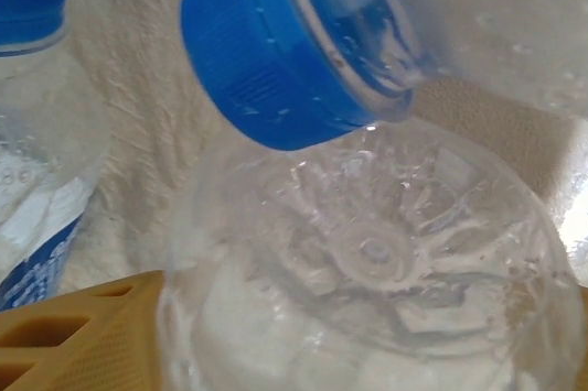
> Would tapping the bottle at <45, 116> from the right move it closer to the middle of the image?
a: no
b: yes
a
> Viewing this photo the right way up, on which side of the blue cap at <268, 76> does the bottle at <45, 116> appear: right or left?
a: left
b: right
a
